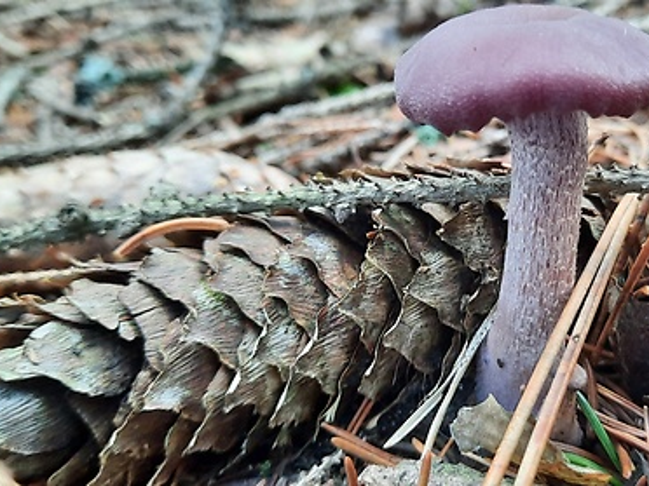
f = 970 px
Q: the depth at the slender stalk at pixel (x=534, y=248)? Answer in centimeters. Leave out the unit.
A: 13.9
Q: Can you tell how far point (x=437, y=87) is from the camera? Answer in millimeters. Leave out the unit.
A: 118
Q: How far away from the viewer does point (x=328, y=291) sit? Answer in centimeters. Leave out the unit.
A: 14.6
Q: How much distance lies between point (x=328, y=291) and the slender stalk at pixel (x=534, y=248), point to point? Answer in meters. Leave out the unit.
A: 0.032
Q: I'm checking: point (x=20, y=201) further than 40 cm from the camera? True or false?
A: False
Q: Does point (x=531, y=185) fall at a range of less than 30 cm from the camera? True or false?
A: True
